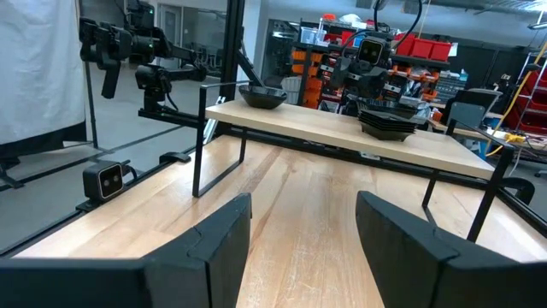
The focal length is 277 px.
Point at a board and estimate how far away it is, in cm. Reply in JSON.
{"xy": [342, 129], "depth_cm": 42.1}
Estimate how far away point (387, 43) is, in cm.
55.1
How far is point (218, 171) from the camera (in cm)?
56.0
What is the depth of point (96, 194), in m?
0.393
